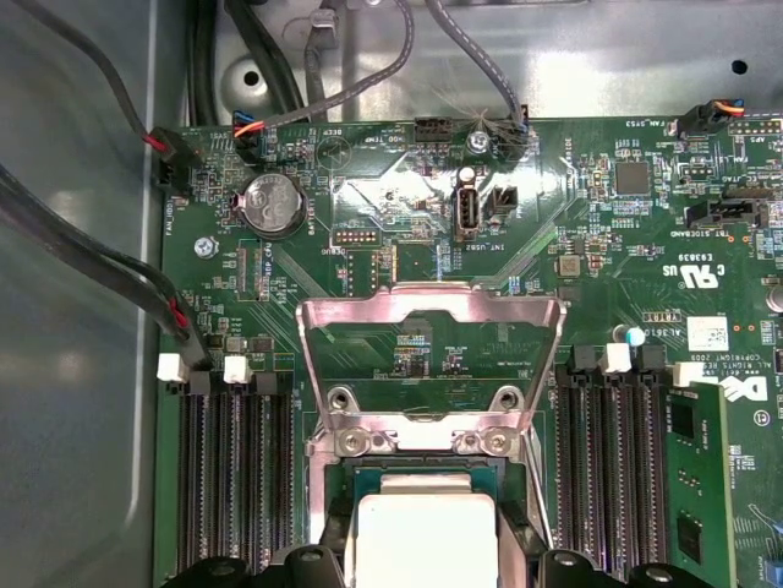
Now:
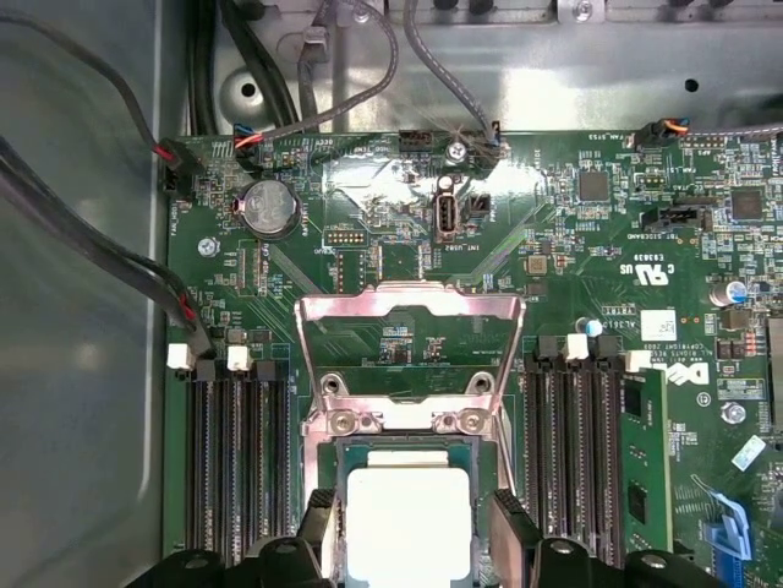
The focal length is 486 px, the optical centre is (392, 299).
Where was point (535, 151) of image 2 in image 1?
[565, 140]
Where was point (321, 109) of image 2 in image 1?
[329, 96]
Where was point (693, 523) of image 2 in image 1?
[752, 561]
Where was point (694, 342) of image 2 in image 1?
[749, 353]
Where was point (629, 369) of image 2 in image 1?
[678, 383]
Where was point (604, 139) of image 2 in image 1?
[644, 125]
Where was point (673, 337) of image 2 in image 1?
[725, 347]
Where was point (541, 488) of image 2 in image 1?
[576, 517]
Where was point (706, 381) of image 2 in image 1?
[764, 397]
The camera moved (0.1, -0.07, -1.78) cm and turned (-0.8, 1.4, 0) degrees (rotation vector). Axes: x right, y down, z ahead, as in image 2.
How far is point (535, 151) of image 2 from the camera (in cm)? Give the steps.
In image 1: (565, 140)
Lens distortion: small
With the camera's turn undone = (565, 140) rotated by (0.8, -1.4, 0) degrees = (553, 134)
Parallax in x = 553 - 535 = 18 px
Pixels from centre = 553 - 392 = 161 px
Depth = (focal length * move right - pixels from centre * move ahead) / parallax = (486 * 0.1 - 161 * (-1.78)) / 18 = (48.6 - (-286.58)) / 18 = 335.18 / 18 = 18.6 cm
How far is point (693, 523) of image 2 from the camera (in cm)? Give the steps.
In image 1: (752, 561)
Lens distortion: small
With the camera's turn undone = (752, 561) rotated by (0.8, -1.4, 0) degrees = (731, 548)
Parallax in x = 731 - 693 = 38 px
Pixels from centre = 731 - 392 = 339 px
Depth = (focal length * move right - pixels from centre * move ahead) / parallax = (486 * 0.1 - 339 * (-1.78)) / 38 = (48.6 - (-603.42)) / 38 = 652.02 / 38 = 17.2 cm
